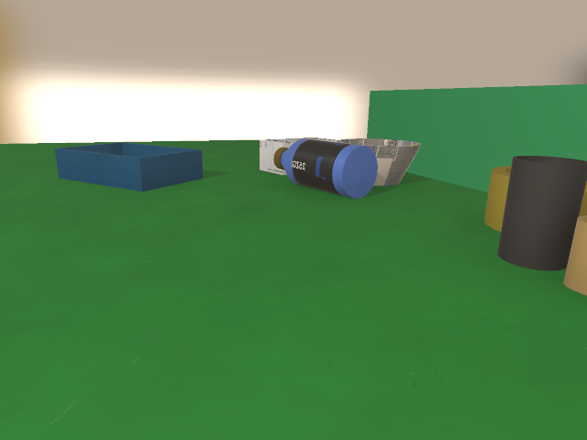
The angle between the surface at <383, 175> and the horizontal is 65 degrees.
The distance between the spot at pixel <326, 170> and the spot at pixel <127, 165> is 23.2 cm.
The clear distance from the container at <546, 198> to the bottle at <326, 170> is 17.9 cm.
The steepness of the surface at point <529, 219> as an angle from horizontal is 90 degrees.
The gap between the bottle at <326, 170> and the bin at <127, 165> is 9.7 cm.
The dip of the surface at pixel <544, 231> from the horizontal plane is 89 degrees.
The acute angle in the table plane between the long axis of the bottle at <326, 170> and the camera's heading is 40 degrees.
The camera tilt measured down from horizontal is 16 degrees.
